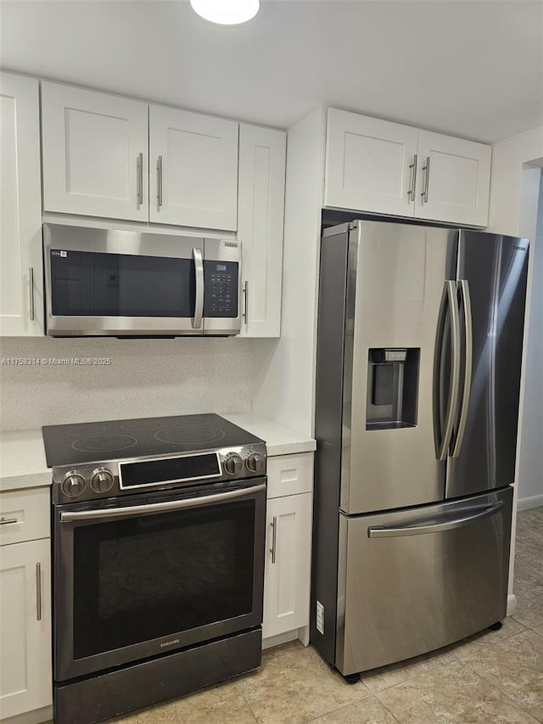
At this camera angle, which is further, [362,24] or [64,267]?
[64,267]

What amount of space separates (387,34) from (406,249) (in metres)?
0.74

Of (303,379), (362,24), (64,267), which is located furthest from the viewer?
(303,379)

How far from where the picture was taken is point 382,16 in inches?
59.9

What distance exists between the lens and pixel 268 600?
2.25m

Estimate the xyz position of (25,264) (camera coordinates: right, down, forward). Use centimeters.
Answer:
(-94, -37, 200)

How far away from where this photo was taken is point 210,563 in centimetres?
206

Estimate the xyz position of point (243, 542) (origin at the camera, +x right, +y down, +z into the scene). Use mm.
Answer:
(-112, 732, 2123)

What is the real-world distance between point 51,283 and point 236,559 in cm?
130

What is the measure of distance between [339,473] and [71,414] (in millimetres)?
1248

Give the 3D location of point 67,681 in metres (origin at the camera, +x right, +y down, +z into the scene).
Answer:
(-0.71, 1.12, 1.83)

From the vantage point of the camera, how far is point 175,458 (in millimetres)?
1938

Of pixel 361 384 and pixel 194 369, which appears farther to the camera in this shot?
pixel 194 369

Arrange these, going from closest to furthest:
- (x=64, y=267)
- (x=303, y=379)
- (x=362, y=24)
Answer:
(x=362, y=24) < (x=64, y=267) < (x=303, y=379)

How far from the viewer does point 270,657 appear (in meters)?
2.31

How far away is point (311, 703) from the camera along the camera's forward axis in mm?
2033

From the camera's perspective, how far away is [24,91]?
1.94 m

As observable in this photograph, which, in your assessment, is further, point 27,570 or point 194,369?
point 194,369

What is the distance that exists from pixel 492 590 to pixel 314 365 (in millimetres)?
1359

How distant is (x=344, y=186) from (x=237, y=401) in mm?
1233

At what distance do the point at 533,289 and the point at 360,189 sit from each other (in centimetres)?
229

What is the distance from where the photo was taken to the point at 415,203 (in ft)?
7.87

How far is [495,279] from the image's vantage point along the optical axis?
225 centimetres
